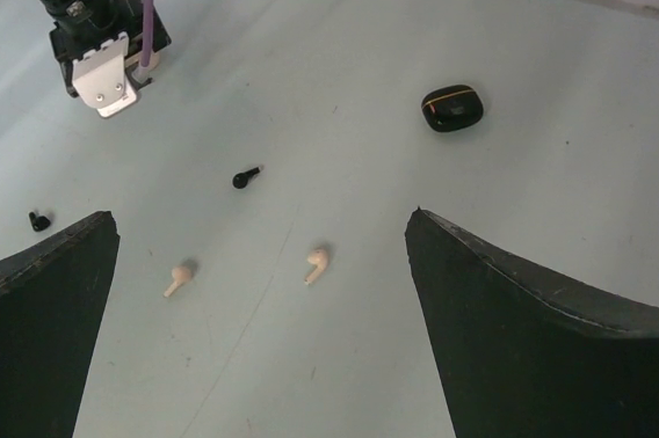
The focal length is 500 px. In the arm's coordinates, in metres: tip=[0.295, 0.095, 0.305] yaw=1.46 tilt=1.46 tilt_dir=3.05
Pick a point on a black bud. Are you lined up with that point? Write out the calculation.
Black bud: pixel (243, 177)
Where the gripper would land if lowered straight down: (330, 384)
Error right in the image ≈ -0.070 m
Error up in the image ≈ 0.188 m
Image right, in the arm's axes = (cos(yaw), sin(yaw)) = (cos(1.46), sin(1.46)) = (0.111, 0.994)
Image up, in the arm's axes = (-sin(yaw), cos(yaw)) = (-0.994, 0.111)
Move = error right · image right + error up · image up = -0.070 · (0.111, 0.994) + 0.188 · (-0.994, 0.111) = (-0.195, -0.049) m
Target = tip + move = (0.295, 0.095) + (-0.195, -0.049) = (0.100, 0.046) m
Length of the move = √((-0.195)² + (-0.049)²) = 0.201 m
Lined up (within 0.02 m)? 0.201 ≥ 0.02, so no
